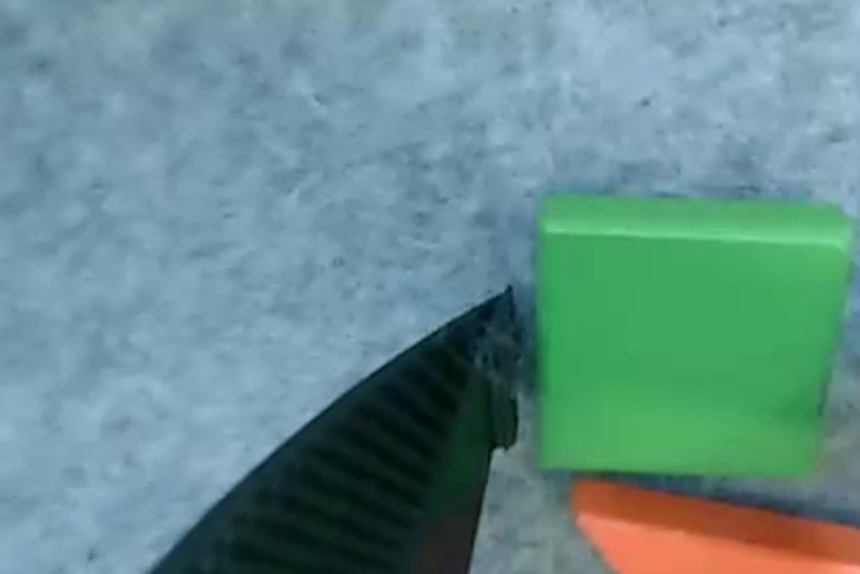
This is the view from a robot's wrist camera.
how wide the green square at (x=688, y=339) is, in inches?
1.3 inches
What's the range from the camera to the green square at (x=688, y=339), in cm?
Roughly 10.8 centimetres.
